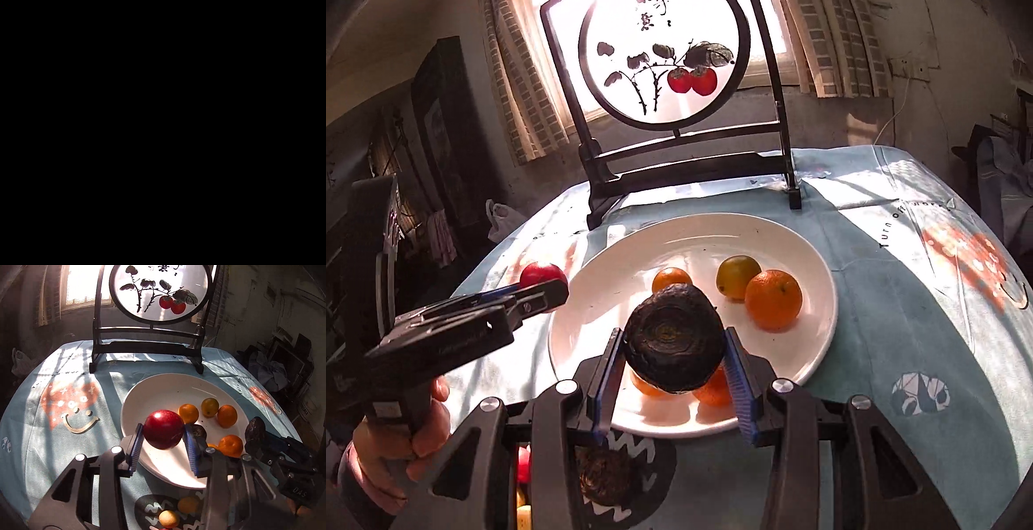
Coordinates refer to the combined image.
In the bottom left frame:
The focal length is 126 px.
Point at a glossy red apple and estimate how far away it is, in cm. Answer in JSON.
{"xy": [163, 429], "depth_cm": 10.2}
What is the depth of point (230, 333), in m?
1.014
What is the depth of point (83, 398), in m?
0.233
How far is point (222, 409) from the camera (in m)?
0.231
